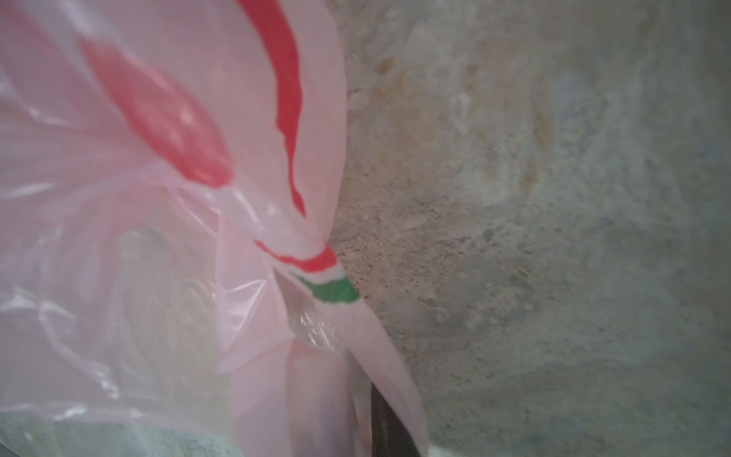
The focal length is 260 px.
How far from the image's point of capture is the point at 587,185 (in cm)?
7.2

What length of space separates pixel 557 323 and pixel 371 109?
0.087m

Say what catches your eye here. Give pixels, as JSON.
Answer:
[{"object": "bag", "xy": [165, 245]}]

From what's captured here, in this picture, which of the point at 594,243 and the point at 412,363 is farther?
the point at 412,363

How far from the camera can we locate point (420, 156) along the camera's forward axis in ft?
0.272

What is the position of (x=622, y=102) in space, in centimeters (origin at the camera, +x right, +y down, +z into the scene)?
(7.0, -3.3, 6.7)

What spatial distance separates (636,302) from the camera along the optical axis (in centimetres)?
7.3

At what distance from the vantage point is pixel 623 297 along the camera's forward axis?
0.074 m

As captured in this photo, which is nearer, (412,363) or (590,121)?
(590,121)

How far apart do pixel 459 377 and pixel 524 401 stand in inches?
0.83

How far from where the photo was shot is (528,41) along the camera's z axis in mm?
71

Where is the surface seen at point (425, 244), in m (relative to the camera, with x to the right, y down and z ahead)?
(0.023, 0.002, 0.087)

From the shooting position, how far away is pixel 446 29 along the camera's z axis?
0.248ft

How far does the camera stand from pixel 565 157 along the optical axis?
0.072 m

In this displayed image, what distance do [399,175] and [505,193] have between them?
0.033 m

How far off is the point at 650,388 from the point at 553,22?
101mm

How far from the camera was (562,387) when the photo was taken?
0.082 meters
